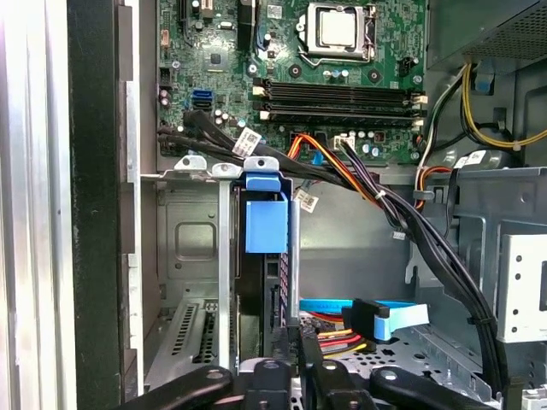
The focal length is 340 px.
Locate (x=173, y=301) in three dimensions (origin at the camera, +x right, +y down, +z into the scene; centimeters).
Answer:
(-9.5, 8.8, 31.8)

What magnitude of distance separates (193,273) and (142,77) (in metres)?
0.176

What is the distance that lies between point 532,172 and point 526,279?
0.066 metres

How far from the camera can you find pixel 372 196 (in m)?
0.266

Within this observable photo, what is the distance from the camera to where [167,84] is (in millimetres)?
285

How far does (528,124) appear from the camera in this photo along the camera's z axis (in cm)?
33.4

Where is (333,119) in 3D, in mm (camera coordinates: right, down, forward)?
(52, -78, 292)

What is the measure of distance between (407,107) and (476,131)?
64mm

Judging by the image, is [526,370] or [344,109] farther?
[344,109]

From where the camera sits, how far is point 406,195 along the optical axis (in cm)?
34.0

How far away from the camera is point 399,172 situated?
33.6 cm

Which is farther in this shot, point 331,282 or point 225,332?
point 331,282

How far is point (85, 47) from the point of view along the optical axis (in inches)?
5.43

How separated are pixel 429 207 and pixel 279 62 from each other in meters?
0.187

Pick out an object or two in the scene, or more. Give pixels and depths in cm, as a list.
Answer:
- disk (266,224): 16.9 cm

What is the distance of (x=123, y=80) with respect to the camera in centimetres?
14.5

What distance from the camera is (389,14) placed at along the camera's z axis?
0.315m

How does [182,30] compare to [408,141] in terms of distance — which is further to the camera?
[408,141]
